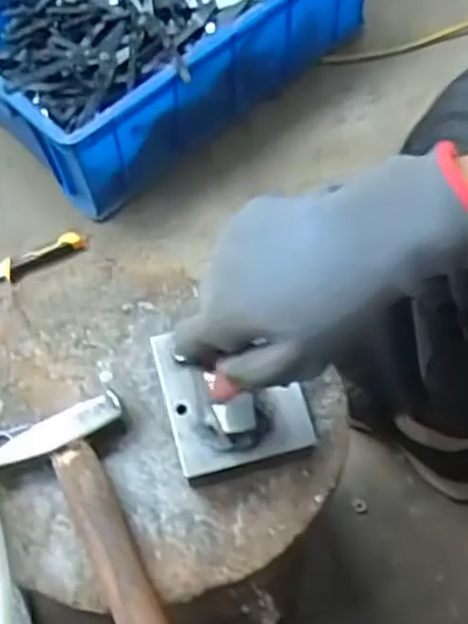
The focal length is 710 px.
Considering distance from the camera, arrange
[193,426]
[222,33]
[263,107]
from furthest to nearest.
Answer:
1. [263,107]
2. [222,33]
3. [193,426]

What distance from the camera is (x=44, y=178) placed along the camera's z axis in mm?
972

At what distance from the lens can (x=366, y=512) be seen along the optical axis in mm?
726

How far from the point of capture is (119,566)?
39.6cm

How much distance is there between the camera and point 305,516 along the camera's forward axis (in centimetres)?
42.9

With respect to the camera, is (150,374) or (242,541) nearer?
(242,541)

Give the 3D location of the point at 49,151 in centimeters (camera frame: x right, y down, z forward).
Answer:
(-21.7, -18.7, 83.6)

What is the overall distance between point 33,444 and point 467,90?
12.40 inches

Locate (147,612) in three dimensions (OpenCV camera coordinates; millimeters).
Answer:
(-48, 166, 383)

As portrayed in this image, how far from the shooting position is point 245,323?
30.7 cm

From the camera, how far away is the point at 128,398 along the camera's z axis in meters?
0.464

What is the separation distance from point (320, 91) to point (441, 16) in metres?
0.356

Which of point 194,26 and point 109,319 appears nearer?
point 109,319

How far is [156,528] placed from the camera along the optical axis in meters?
0.426

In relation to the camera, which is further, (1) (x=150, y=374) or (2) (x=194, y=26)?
(2) (x=194, y=26)

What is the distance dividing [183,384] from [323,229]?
0.178 meters

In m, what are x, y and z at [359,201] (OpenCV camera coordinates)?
(0.049, -0.043, 0.285)

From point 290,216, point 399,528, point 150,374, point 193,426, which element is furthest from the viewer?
point 399,528

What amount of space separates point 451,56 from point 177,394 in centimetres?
79.1

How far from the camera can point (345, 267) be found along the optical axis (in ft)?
0.927

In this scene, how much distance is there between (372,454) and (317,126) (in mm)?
463

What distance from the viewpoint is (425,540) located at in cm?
71.4

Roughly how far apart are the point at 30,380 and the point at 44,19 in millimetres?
607
